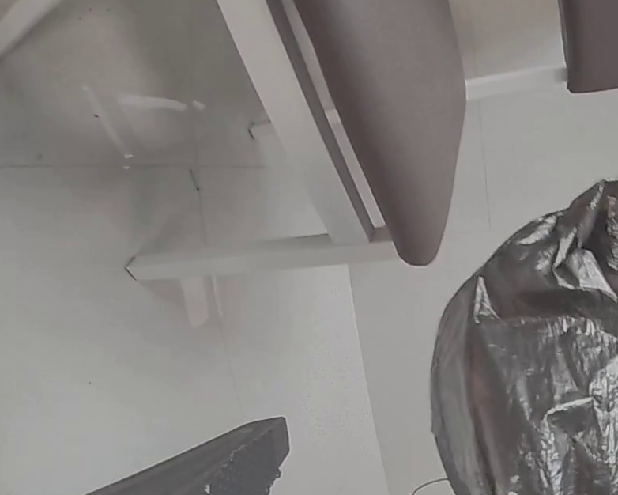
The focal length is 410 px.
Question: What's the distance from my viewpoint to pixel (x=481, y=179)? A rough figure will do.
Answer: about 89 cm

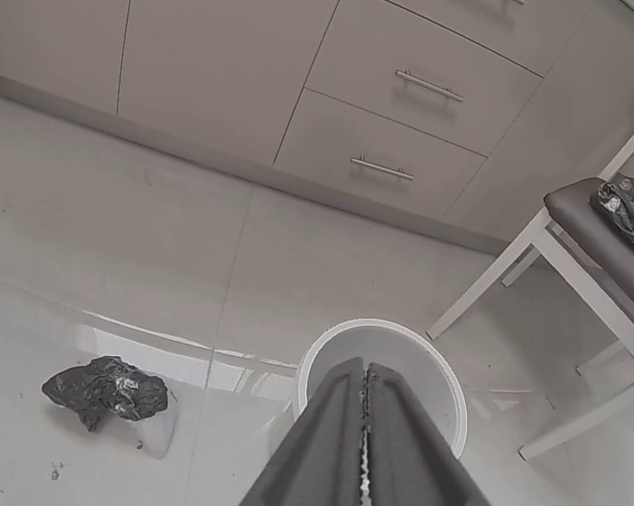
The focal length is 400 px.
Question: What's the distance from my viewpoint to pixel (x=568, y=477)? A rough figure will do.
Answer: about 75 cm

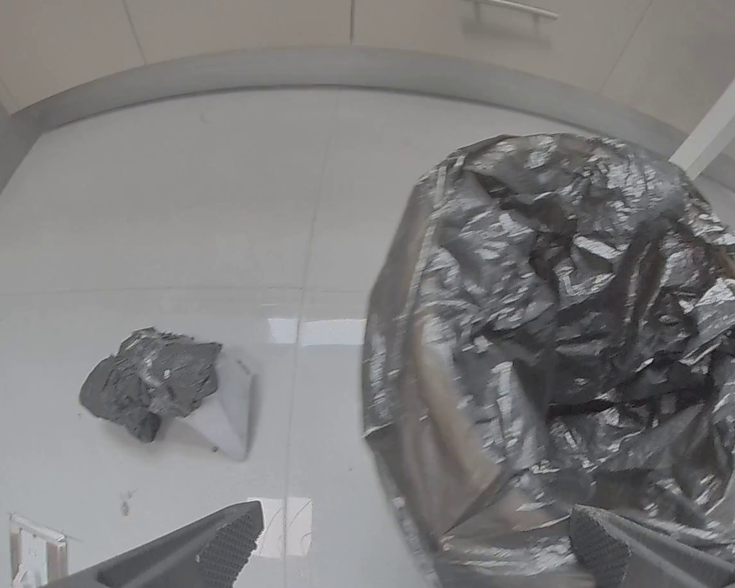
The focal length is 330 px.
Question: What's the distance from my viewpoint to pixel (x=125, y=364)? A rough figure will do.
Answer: about 27 cm

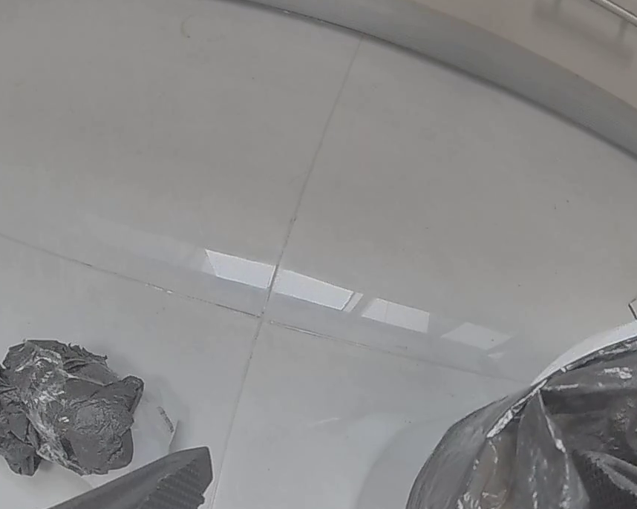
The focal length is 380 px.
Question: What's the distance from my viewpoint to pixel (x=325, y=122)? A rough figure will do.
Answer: about 46 cm

